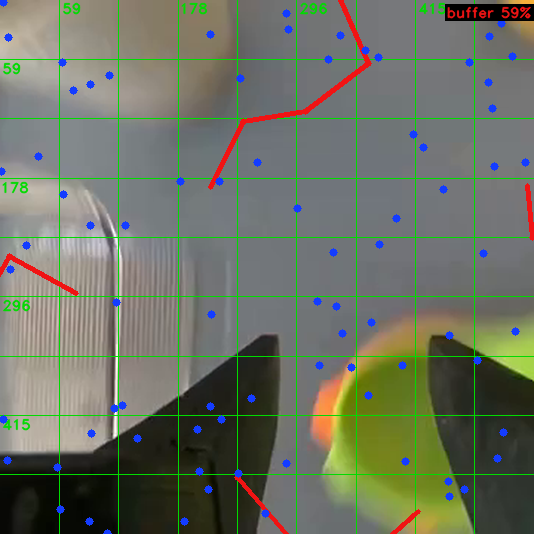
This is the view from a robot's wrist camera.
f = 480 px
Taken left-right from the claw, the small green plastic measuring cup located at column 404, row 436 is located 3.0 cm to the right.
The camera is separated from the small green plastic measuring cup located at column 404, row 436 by 21.0 cm.
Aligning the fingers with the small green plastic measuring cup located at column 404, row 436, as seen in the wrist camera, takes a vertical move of 8.4 cm down.
